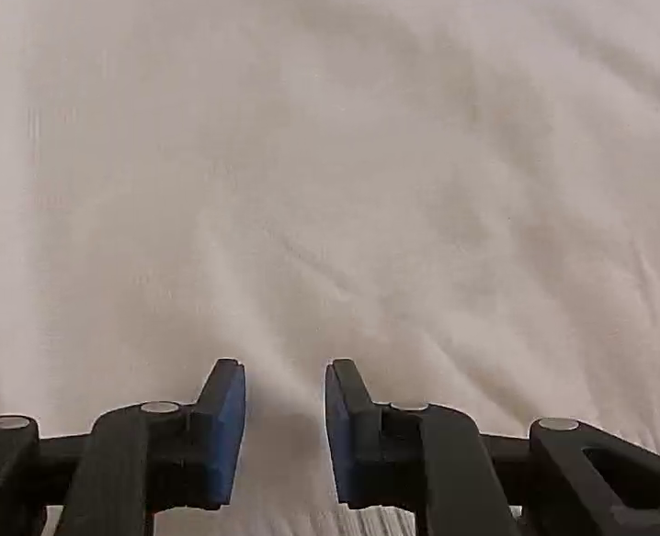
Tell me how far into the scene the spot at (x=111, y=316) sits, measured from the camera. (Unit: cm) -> Roughly 17.1 centimeters from the viewpoint.
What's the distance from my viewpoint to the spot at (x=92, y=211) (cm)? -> It's 18.4 centimeters away.
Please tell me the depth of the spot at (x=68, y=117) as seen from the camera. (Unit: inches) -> Roughly 7.7 inches.
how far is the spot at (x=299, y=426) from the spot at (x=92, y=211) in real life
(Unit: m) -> About 0.082 meters apart.
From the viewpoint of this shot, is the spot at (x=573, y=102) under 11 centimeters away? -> No
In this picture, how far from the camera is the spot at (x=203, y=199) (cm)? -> About 19.8 centimeters from the camera.
